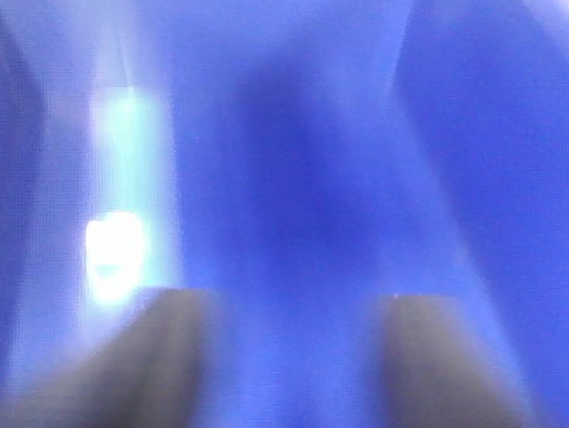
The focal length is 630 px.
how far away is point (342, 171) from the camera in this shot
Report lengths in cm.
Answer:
Around 47.0cm.
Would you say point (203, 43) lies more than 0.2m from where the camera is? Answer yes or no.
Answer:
Yes.
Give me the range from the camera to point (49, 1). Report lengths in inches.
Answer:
Around 16.8in.
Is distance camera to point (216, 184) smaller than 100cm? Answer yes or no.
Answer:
Yes.
